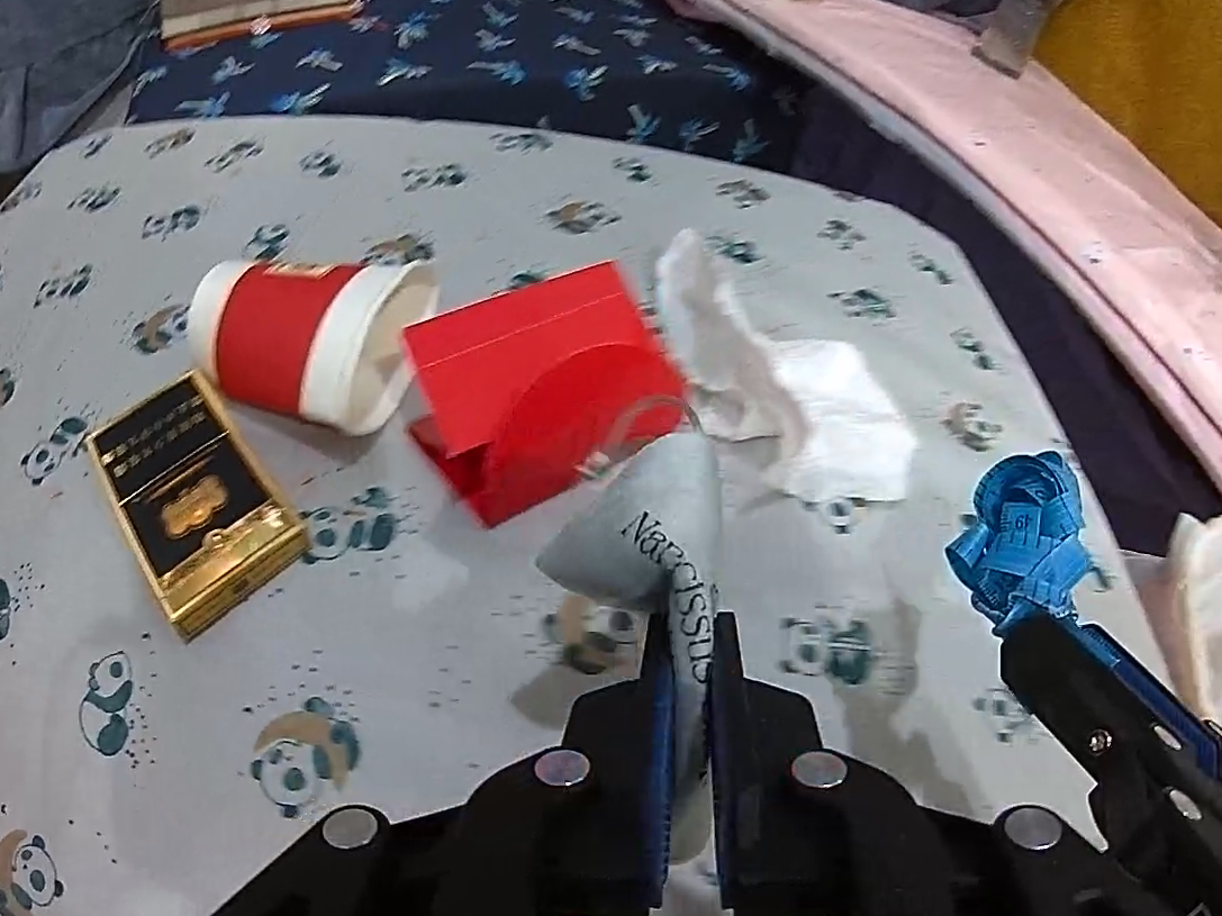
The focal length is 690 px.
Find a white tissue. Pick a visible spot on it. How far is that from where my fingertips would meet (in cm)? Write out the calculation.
Where the fingertips would meet: pixel (690, 633), depth ≈ 13.1 cm
White tissue: pixel (835, 390), depth ≈ 28.9 cm
Ahead = object depth - fingertip depth = 28.9 - 13.1 = 15.8 cm
Right of the fingertips ≈ 6.1 cm
Down from the fingertips ≈ -6.1 cm
Straight-line distance = √(ahead² + right² + down²) = √(15.8² + 6.1² + (-6.1)²) = 18.0 cm
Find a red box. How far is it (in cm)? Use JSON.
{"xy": [530, 375], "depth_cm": 22.1}
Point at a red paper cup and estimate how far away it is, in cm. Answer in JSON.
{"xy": [298, 339], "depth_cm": 20.4}
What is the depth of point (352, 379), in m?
0.20
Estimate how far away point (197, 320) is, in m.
0.21
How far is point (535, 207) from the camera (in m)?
0.35
